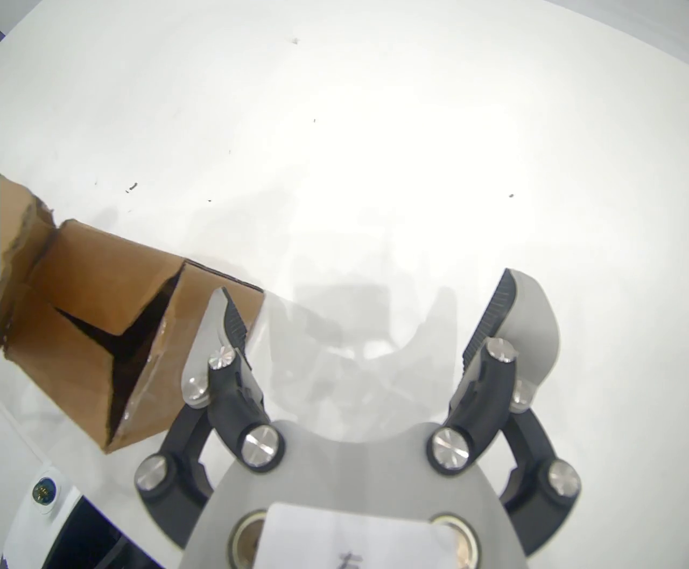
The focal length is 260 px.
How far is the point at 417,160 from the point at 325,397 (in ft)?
0.621

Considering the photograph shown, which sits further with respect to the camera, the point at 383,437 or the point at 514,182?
the point at 514,182

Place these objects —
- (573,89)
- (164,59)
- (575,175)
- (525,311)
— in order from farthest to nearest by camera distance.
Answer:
(164,59) → (573,89) → (575,175) → (525,311)

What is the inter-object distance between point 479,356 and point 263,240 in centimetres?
16.5

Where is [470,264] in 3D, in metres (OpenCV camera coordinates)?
(0.084, -0.006, 0.183)

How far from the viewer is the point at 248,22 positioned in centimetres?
25.9

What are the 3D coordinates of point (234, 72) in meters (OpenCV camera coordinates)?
(-0.117, -0.197, 0.241)

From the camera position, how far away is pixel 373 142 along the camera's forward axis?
0.698 feet

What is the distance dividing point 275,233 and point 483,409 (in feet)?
0.563

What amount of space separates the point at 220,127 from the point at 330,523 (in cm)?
27.6

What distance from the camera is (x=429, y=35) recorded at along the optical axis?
0.795 ft

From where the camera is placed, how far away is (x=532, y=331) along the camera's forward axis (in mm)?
75

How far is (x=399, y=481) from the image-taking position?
5.3 centimetres

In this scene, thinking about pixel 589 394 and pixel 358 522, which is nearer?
pixel 358 522

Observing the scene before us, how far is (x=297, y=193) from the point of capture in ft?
0.667

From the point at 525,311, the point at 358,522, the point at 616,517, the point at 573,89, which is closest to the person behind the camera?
the point at 358,522

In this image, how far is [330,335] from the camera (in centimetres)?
17.4

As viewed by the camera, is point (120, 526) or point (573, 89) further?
point (573, 89)

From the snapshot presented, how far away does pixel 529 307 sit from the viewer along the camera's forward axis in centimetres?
7.7

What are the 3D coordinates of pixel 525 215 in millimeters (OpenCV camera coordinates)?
(128, -43, 191)

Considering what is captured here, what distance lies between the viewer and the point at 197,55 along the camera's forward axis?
25.1 centimetres

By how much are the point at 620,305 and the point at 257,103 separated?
0.330m

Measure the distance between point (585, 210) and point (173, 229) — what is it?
0.320 m
